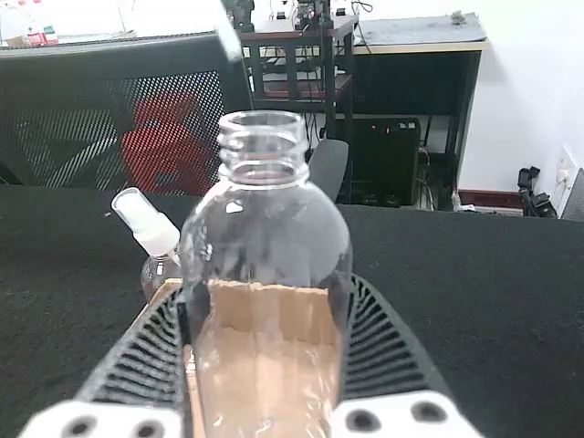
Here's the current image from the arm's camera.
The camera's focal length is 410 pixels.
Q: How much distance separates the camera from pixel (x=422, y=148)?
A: Maybe 1.75 metres.
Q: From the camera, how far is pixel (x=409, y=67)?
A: About 1.58 metres from the camera.
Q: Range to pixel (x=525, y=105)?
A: Approximately 1.51 metres.
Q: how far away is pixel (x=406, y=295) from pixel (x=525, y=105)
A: ~1.48 metres
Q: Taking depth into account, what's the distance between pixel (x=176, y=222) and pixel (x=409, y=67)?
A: Straight line: 1.39 metres.
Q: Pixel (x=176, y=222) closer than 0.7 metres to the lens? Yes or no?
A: yes
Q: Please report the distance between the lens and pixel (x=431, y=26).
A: Maybe 1.57 metres.
